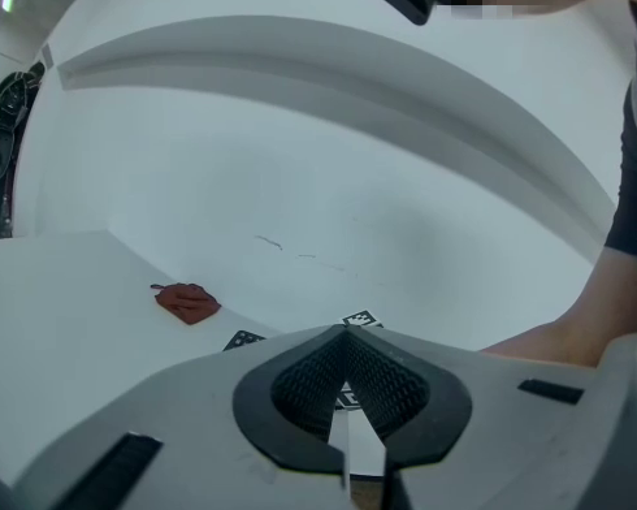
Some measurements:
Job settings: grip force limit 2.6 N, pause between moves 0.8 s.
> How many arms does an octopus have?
An octopus has eight arms.
> How far back from the lens is the spot at x=350, y=129?
The depth is 40.5 cm.
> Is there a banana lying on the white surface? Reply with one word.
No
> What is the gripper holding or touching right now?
The gripper doesn't appear to be holding anything.
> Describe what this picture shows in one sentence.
A wide-angle view past a dark gripper shows a white surface with a small crumpled reddish-brown item on the left, black-and-white patterned markers near the gripper, and part of a person's arm on the right.
> What depth would a depth sensor at the camera report for the spot at pixel x=187, y=303?
46.2 cm, roughly.
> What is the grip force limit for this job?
The grip force limit is 2.6 N.
